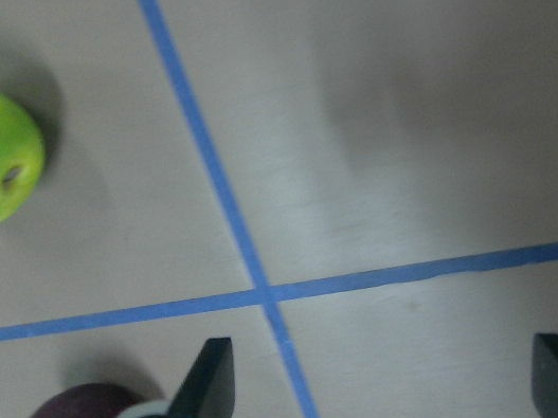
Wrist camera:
Gripper-to-apple at (22, 146) alignment offset, please.

left by 0.182 metres, up by 0.058 metres

Forward gap along the gripper's axis between gripper tips and the apple at (22, 146)?

0.105 metres

